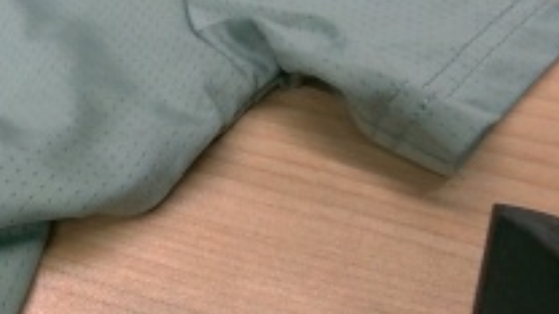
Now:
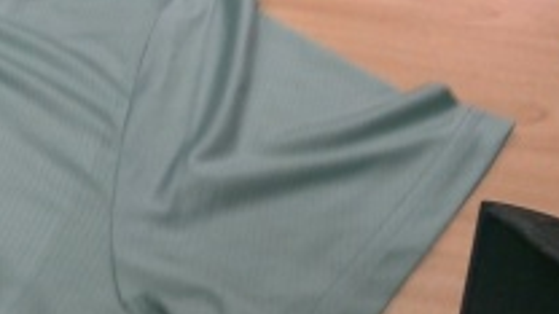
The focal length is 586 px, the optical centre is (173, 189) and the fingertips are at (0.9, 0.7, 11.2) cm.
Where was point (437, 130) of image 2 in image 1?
out of view
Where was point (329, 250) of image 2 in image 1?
[472, 0]
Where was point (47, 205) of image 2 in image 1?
out of view
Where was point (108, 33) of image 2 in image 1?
out of view
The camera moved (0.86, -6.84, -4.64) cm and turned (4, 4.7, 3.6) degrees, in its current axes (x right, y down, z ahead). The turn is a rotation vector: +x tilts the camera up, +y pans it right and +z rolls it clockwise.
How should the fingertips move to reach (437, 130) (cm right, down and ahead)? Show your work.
In image 1: out of view, so can't triangulate
Depth ≈ 24.6 cm
Right of the camera = (x - centre x) * depth / focal length = (437 - 173) * 24.6 / 586 = 11.1 cm
Down from the camera = (y - centre y) * depth / focal length = (130 - 189) * 24.6 / 586 = -2.5 cm
From the fingertips = (right, down, depth) - fingertips = (11.1, -2.5, 24.6) - (0.9, 0.7, 11.2) = (10.2, -3.2, 13.4) cm
Between the fingers? no
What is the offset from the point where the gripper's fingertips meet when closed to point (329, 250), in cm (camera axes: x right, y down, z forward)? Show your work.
In image 1: (472, 0)
Lens distortion: small
Without the rotation = (472, 0) rotated by (-4, -4.7, -3.6) degrees = (398, 34)
Parallax in y = 34 - 250 = -216 px
Pixels from centre = 34 - 189 = -155 px
Depth = (focal length * move down - pixels from centre * move ahead) / parallax = (586 * (-6.84) - (-155) * (-4.64)) / (-216) = (-4008.24 - 719.2) / (-216) = -4727.44 / (-216) = 21.9 cm
Right of the camera = (x - centre x) * depth / focal length = (329 - 173) * 21.9 / 586 = 5.8 cm
Down from the camera = (y - centre y) * depth / focal length = (250 - 189) * 21.9 / 586 = 2.3 cm
From the fingertips = (right, down, depth) - fingertips = (5.8, 2.3, 21.9) - (0.9, 0.7, 11.2) = (4.9, 1.6, 10.7) cm
Between the fingers? no
